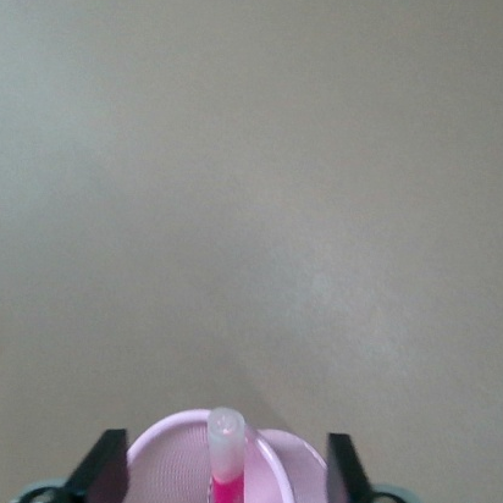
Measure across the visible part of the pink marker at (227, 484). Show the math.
Actual size ~ 1.4 cm
Edges: (211, 484), (243, 484)
Size in the image = 243 - 211 = 32 px
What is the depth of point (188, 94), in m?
0.411
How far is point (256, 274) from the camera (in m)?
0.332
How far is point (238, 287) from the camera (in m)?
0.334
